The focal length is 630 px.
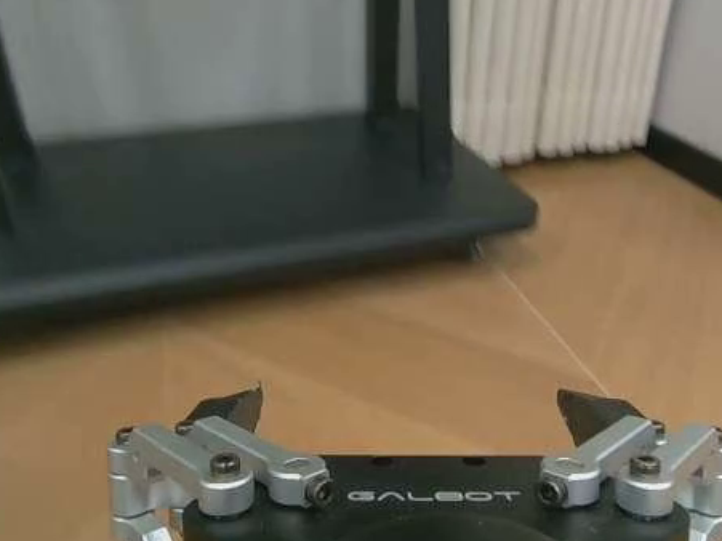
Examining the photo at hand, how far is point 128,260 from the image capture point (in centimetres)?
66.4

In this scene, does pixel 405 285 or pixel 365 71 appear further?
pixel 365 71

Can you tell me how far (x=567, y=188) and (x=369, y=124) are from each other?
338 millimetres

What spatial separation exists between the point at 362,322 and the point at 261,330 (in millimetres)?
111

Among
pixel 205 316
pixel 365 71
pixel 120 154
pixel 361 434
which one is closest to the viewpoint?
pixel 361 434

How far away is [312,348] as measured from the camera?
2.195 feet

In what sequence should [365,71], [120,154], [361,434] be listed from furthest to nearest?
[365,71], [120,154], [361,434]

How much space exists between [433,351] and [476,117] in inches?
17.74

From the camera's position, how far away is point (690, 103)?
3.338ft

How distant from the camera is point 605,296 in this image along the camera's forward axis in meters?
0.765

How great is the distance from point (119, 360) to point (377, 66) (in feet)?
1.882

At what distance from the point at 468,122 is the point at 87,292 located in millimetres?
611

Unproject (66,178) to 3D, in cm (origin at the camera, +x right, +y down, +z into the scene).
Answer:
(-37.4, -11.7, 80.3)

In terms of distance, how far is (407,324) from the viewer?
707 mm

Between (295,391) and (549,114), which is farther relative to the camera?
(549,114)

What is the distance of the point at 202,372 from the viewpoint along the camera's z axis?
635mm

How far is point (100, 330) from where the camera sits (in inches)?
26.85

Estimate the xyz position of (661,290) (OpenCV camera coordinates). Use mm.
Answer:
(382, 26, 780)

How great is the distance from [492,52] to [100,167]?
57.8 centimetres

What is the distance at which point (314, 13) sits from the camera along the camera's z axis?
963 mm

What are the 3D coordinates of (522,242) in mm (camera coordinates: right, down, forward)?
(223, -38, 853)

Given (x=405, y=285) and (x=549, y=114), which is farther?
(x=549, y=114)

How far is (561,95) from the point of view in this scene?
3.212 ft
